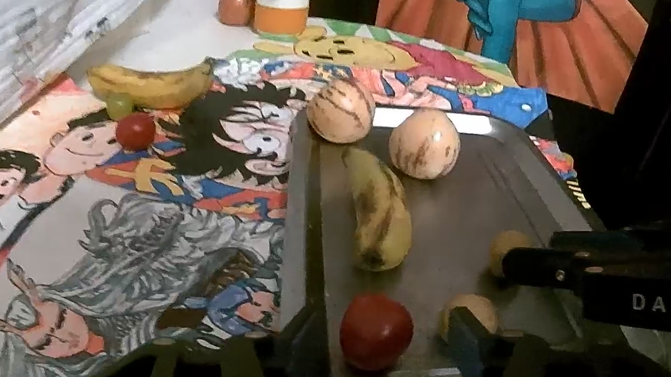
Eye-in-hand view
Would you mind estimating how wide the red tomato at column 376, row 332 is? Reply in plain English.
Something like 0.029 m.

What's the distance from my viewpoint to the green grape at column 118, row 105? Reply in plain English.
I'd estimate 0.295 m.

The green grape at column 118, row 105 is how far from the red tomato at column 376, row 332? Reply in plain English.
It's about 0.289 m.

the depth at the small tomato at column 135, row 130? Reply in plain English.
About 0.262 m.

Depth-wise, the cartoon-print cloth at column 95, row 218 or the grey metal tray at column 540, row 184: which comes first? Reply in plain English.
The cartoon-print cloth sits closer.

